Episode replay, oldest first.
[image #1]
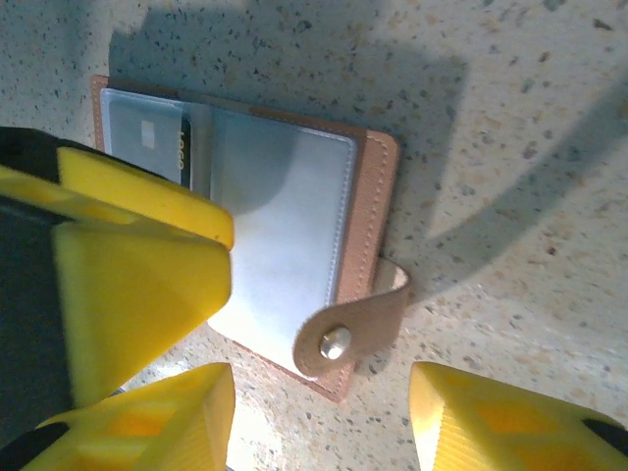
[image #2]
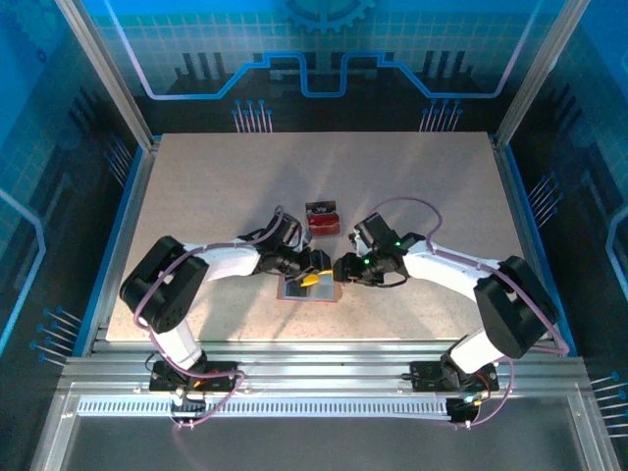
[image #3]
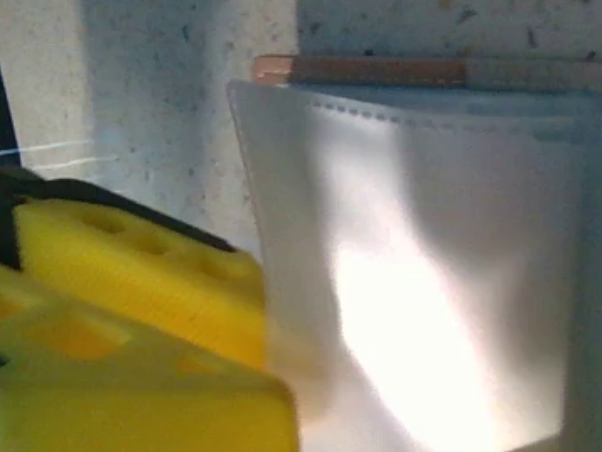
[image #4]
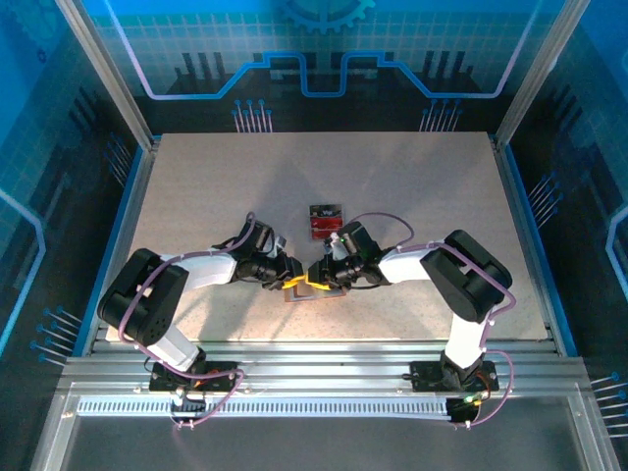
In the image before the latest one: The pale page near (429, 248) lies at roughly 9 cm from the camera.
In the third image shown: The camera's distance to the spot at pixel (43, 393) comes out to 7 cm.
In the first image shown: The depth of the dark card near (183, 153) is 15 cm.
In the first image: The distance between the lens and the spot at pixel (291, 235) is 14 cm.
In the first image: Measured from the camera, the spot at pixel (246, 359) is 18 cm away.
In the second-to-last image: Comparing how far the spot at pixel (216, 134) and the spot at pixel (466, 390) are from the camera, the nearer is the spot at pixel (466, 390).
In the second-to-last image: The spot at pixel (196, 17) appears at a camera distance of 17 cm.
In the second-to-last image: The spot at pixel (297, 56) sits 13 cm from the camera.
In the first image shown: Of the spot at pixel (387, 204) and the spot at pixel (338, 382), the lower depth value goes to the spot at pixel (387, 204).
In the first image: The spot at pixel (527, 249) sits 11 cm from the camera.
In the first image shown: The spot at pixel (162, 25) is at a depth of 16 cm.
